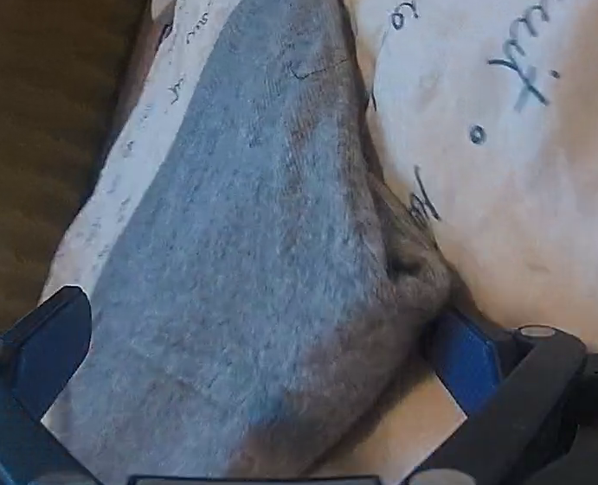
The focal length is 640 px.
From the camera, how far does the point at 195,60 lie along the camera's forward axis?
16.90 inches

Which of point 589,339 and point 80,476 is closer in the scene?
point 80,476

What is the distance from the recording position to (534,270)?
0.12 meters

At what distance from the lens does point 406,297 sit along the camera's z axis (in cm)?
13.0

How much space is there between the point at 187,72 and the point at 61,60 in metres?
0.82

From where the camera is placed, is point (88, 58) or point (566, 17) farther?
point (88, 58)

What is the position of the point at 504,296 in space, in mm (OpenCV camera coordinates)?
(42, 12, 126)

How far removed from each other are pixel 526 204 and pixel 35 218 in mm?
1111

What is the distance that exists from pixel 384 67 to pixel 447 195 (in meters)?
0.06

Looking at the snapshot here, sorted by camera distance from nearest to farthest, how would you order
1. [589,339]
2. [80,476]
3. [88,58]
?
[80,476] < [589,339] < [88,58]

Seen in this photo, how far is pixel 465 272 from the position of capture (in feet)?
0.44

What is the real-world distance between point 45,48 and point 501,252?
1181 millimetres

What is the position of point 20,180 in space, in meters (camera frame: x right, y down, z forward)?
(-0.506, -0.104, 1.097)

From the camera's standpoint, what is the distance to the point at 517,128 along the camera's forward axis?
0.13 metres

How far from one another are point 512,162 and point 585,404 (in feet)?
0.20

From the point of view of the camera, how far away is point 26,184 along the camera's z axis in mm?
1102

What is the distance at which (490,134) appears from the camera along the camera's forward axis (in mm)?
139

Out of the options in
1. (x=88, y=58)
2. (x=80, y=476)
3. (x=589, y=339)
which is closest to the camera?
(x=80, y=476)

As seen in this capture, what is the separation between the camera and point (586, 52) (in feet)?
0.37

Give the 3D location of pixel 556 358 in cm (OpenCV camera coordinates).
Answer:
(3.7, 1.8, 8.7)

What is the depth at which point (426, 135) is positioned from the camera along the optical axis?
0.16 meters

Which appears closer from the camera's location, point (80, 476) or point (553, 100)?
point (80, 476)

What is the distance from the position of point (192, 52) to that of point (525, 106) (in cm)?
35.5
